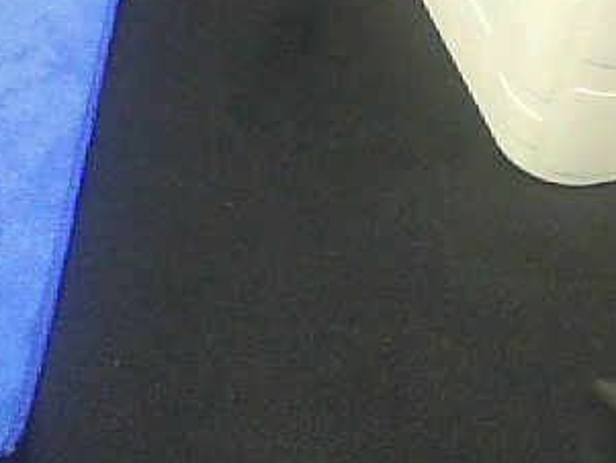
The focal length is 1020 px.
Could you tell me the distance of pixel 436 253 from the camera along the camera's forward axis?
1.389 feet

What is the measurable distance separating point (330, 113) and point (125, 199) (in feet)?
0.338

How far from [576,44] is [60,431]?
0.232 meters

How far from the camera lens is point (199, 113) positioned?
47.1 cm

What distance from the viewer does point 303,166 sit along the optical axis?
452mm

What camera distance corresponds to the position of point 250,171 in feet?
1.477

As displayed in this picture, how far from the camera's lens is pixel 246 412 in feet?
1.248

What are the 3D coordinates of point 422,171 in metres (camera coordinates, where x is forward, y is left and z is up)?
(0.450, -0.050, 0.027)

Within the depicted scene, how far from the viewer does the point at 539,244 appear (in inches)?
16.70

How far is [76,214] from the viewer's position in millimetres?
436

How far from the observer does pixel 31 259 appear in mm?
421

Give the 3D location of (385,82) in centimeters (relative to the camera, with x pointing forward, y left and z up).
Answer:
(48.3, -3.7, 7.0)

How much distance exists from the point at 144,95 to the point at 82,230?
0.268 feet

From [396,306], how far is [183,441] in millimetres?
99

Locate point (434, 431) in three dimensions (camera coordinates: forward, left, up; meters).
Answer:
(0.377, -0.046, -0.072)

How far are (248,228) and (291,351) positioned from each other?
0.062 m

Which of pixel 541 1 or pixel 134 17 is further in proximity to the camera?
pixel 134 17

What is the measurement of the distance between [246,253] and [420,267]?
72mm

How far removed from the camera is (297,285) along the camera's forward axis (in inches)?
16.28
